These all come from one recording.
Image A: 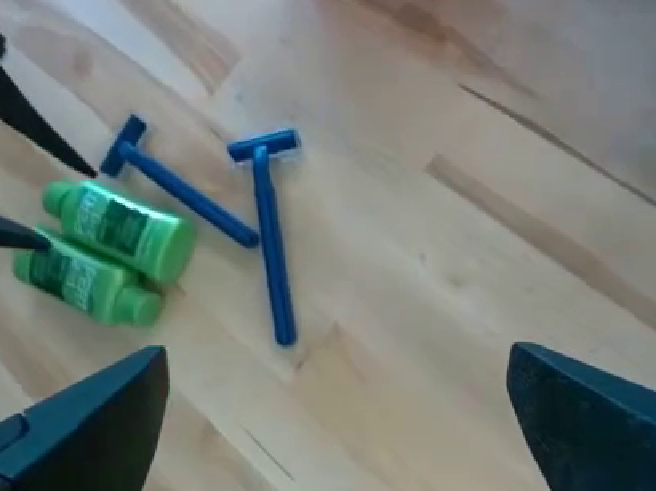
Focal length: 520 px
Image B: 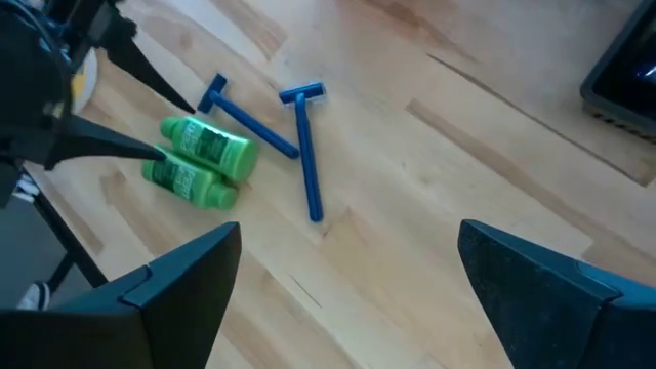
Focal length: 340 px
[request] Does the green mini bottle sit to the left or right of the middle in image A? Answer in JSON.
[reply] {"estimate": "left"}
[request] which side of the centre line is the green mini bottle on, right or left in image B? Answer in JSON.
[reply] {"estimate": "left"}
